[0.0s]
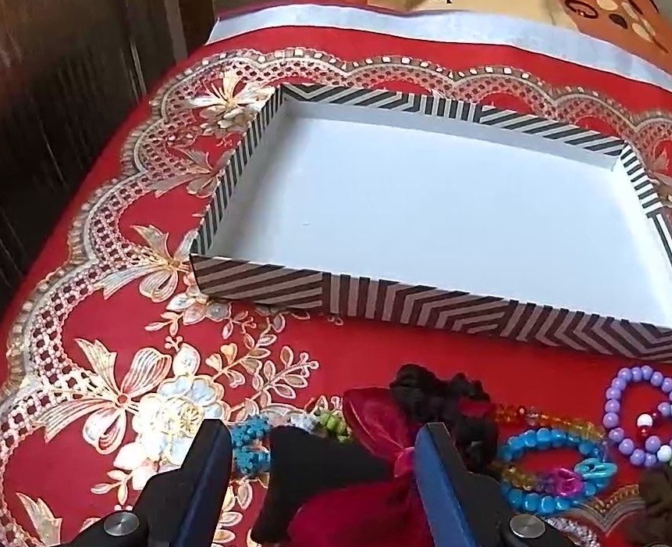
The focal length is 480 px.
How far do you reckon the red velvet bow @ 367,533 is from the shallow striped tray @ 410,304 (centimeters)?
13.7 centimetres.

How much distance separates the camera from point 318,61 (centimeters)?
46.6 centimetres.

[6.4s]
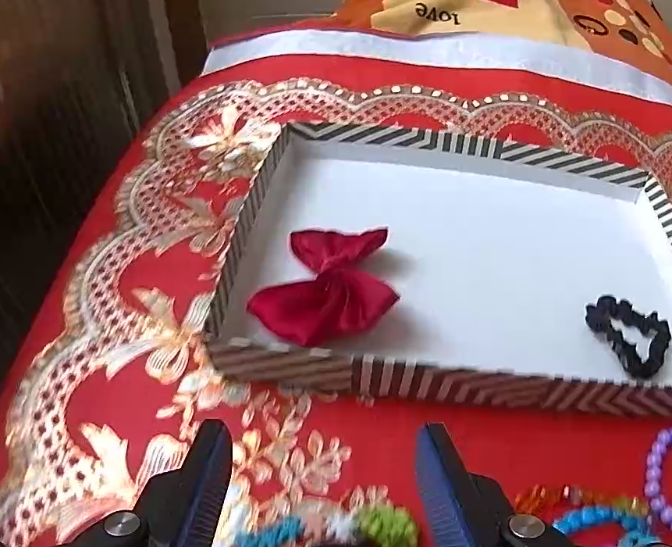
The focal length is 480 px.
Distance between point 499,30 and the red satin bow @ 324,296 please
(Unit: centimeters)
40.1 centimetres.

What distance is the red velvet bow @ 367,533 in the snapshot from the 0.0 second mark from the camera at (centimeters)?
14.7 centimetres.

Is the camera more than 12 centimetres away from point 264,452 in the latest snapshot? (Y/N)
Y.

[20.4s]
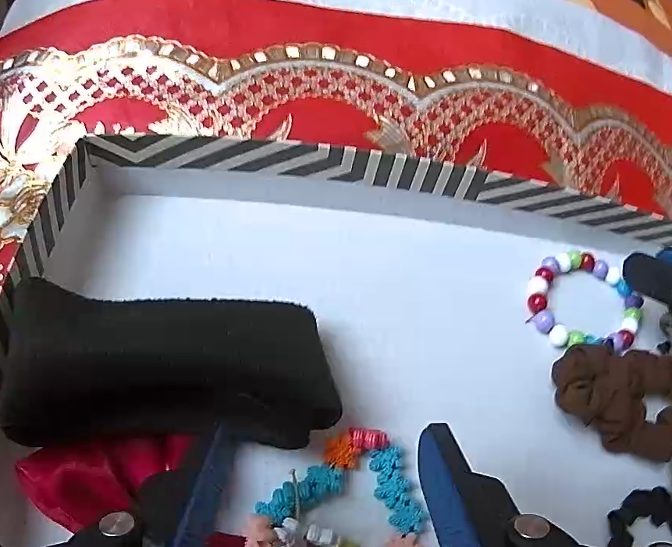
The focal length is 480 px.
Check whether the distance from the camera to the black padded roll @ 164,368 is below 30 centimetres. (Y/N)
Y.

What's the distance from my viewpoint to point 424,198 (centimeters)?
21.9 centimetres.

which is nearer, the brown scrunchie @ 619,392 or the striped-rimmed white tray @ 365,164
The brown scrunchie.

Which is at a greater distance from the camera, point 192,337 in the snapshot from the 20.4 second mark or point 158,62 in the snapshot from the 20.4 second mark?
Point 158,62 in the snapshot from the 20.4 second mark.

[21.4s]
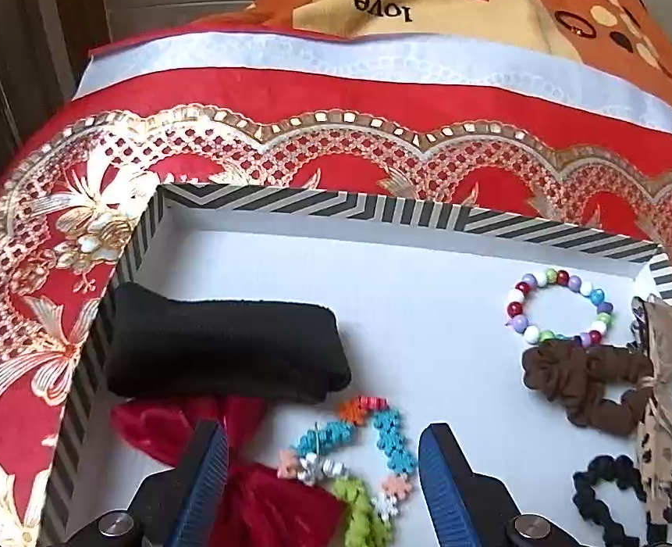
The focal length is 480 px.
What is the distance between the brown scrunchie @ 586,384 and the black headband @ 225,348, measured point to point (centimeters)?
17.2 centimetres.

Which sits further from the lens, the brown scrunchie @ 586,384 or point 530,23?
Point 530,23.

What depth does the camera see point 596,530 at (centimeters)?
18.4 centimetres.

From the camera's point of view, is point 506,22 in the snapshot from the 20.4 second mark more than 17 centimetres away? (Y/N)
Y.

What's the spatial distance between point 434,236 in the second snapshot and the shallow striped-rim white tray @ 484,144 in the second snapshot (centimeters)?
10.3 centimetres.

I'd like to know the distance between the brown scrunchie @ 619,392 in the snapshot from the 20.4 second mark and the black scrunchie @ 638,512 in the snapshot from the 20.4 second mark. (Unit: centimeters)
5.3 centimetres.

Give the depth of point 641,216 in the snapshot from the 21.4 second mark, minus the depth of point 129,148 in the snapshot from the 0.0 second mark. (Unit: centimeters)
-6.8 centimetres.

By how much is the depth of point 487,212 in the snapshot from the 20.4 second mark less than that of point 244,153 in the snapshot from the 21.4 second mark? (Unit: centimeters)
8.6 centimetres.

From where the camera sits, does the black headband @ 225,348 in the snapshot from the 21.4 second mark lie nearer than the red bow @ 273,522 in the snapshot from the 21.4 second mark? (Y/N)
N.

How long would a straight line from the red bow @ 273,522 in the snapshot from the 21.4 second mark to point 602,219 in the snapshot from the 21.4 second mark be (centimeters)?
31.6 centimetres.

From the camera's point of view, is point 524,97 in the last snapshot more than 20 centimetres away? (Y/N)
Y.

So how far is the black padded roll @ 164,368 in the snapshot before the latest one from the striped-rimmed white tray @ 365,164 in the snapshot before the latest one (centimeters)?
12.2 centimetres.

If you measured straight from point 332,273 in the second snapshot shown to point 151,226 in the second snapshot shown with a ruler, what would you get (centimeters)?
16.2 centimetres.

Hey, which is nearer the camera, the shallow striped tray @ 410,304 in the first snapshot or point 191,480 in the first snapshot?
Point 191,480 in the first snapshot.

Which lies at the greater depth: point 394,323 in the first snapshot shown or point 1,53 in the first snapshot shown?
Point 1,53 in the first snapshot shown.

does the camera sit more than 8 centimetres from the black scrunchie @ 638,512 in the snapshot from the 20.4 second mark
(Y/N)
Y.

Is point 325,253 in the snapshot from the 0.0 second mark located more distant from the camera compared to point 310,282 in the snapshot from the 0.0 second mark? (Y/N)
Y.

